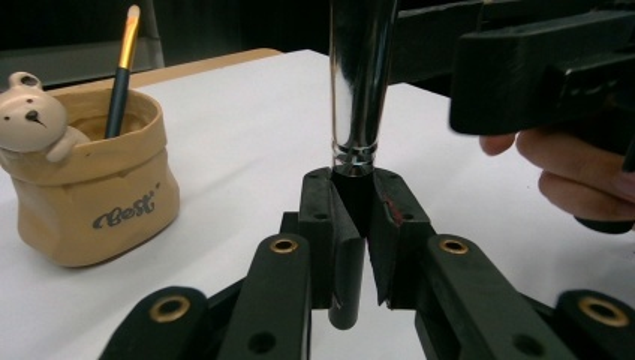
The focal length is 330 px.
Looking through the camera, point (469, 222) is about 25.8 cm away.
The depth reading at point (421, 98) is 46.0 cm.
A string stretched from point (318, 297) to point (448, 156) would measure 29.4 cm.
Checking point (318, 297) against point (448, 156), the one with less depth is point (318, 297).
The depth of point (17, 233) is 20.0 cm.
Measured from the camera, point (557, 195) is 17.6 cm away.
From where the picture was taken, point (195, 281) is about 18.7 cm away.
